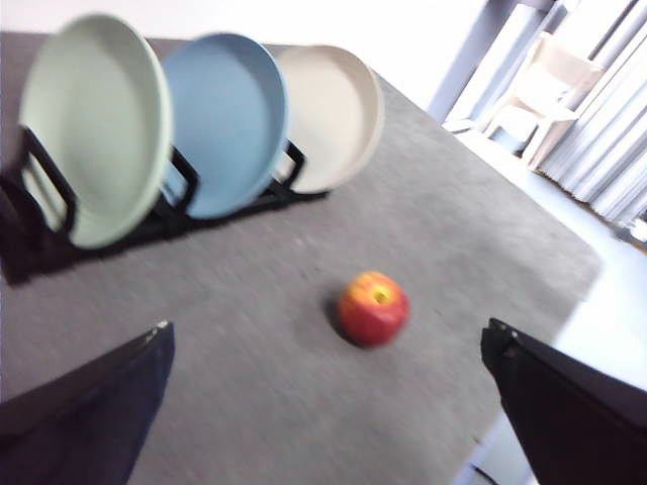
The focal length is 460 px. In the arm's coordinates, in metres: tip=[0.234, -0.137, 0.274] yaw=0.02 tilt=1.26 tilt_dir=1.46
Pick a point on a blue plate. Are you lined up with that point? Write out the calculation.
Blue plate: at (227, 115)
Spot straight below the gripper: below the picture
Error right in the picture ≈ -0.064 m
Error up in the picture ≈ 0.403 m
Picture right, in the arm's axes = (cos(yaw), sin(yaw)) = (cos(0.02), sin(0.02)) = (1.000, 0.020)
Picture up, in the arm's axes = (-sin(yaw), cos(yaw)) = (-0.020, 1.000)
Move = error right × picture right + error up × picture up = -0.064 × (1.000, 0.020) + 0.403 × (-0.020, 1.000) = (-0.072, 0.402) m
New position = tip + move = (0.234, -0.137) + (-0.072, 0.402) = (0.162, 0.265) m
Distance to move = √((-0.072)² + 0.402²) = 0.408 m
Lined up (within 0.02 m)? 0.408 ≥ 0.02, so no
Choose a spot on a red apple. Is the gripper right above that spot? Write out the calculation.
Red apple: at (373, 308)
Spot straight below the gripper: below the picture
Error right in the picture ≈ 0.127 m
Error up in the picture ≈ 0.225 m
Picture right, in the arm's axes = (cos(yaw), sin(yaw)) = (cos(0.02), sin(0.02)) = (1.000, 0.020)
Picture up, in the arm's axes = (-sin(yaw), cos(yaw)) = (-0.020, 1.000)
Move = error right × picture right + error up × picture up = 0.127 × (1.000, 0.020) + 0.225 × (-0.020, 1.000) = (0.122, 0.228) m
New position = tip + move = (0.234, -0.137) + (0.122, 0.228) = (0.356, 0.091) m
Distance to move = √(0.122² + 0.228²) = 0.259 m
Lined up (within 0.02 m)? 0.259 ≥ 0.02, so no
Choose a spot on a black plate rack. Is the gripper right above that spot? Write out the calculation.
Black plate rack: at (30, 227)
Spot straight below the gripper: below the picture
Error right in the picture ≈ -0.196 m
Error up in the picture ≈ 0.243 m
Picture right, in the arm's axes = (cos(yaw), sin(yaw)) = (cos(0.02), sin(0.02)) = (1.000, 0.020)
Picture up, in the arm's axes = (-sin(yaw), cos(yaw)) = (-0.020, 1.000)
Move = error right × picture right + error up × picture up = -0.196 × (1.000, 0.020) + 0.243 × (-0.020, 1.000) = (-0.201, 0.239) m
New position = tip + move = (0.234, -0.137) + (-0.201, 0.239) = (0.033, 0.102) m
Distance to move = √((-0.201)² + 0.239²) = 0.312 m
Lined up (within 0.02 m)? 0.312 ≥ 0.02, so no
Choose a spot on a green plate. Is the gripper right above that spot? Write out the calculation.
Green plate: at (94, 125)
Spot straight below the gripper: below the picture
Error right in the picture ≈ -0.176 m
Error up in the picture ≈ 0.328 m
Picture right, in the arm's axes = (cos(yaw), sin(yaw)) = (cos(0.02), sin(0.02)) = (1.000, 0.020)
Picture up, in the arm's axes = (-sin(yaw), cos(yaw)) = (-0.020, 1.000)
Move = error right × picture right + error up × picture up = -0.176 × (1.000, 0.020) + 0.328 × (-0.020, 1.000) = (-0.183, 0.324) m
New position = tip + move = (0.234, -0.137) + (-0.183, 0.324) = (0.051, 0.187) m
Distance to move = √((-0.183)² + 0.324²) = 0.372 m
Lined up (within 0.02 m)? 0.372 ≥ 0.02, so no
